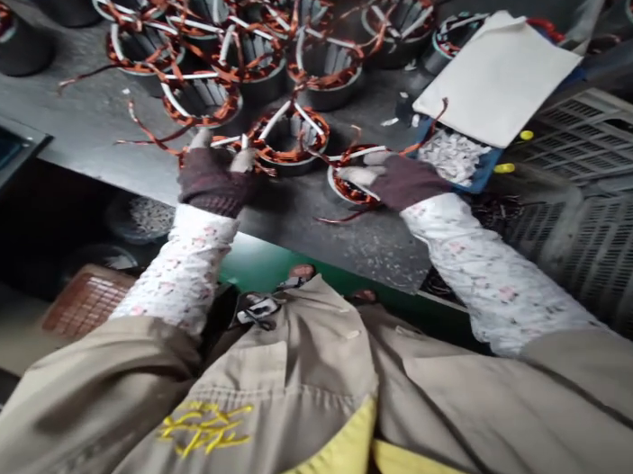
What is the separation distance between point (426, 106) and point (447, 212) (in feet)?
0.979

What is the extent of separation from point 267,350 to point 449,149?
1.708 ft

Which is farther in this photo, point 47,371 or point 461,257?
point 461,257

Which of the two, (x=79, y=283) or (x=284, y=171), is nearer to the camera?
(x=284, y=171)

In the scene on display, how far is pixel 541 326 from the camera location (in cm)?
28.1

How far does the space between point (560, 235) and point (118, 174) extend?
121.6cm

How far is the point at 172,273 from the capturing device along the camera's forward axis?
29.2 cm

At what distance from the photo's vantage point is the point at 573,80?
597mm

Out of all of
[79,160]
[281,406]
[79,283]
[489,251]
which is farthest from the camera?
[79,283]

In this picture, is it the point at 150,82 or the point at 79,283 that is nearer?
the point at 150,82

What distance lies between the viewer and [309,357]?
0.866 feet

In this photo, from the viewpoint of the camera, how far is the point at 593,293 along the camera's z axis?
811mm

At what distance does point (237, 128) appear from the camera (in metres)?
0.503

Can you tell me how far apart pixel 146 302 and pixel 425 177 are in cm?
35.2

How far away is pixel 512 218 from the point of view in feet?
3.713

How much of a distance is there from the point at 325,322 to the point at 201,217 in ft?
0.727

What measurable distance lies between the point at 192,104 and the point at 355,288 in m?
1.064

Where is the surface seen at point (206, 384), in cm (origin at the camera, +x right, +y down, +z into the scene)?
(-8.3, 14.6, 21.6)

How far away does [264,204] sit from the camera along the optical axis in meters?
0.514

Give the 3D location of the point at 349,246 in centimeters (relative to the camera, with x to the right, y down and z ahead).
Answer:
(5.9, 2.3, 53.6)

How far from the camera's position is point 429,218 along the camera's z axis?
32.2cm

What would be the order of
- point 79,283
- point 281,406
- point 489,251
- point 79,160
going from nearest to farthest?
point 281,406, point 489,251, point 79,160, point 79,283

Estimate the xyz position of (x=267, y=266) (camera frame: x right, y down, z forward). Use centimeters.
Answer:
(-24.2, 18.8, 137.4)
